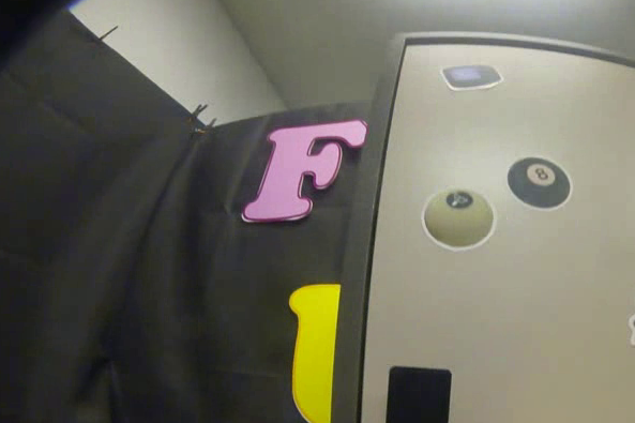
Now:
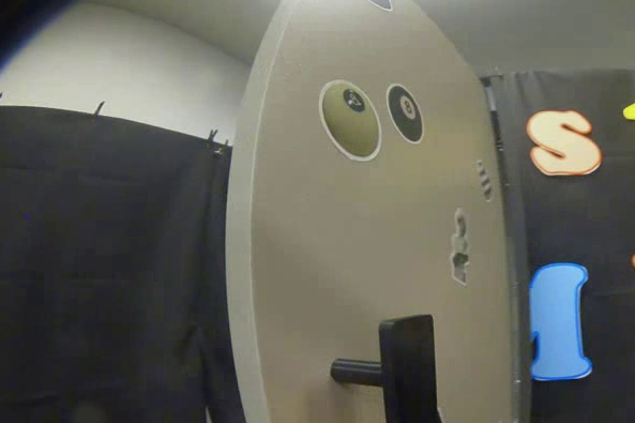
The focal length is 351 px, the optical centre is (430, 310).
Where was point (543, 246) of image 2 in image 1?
hidden
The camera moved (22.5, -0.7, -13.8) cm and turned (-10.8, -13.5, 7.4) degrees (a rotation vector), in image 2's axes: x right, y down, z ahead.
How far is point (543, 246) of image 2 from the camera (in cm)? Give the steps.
In image 1: hidden, so can't triangulate
Depth ≈ 66.7 cm
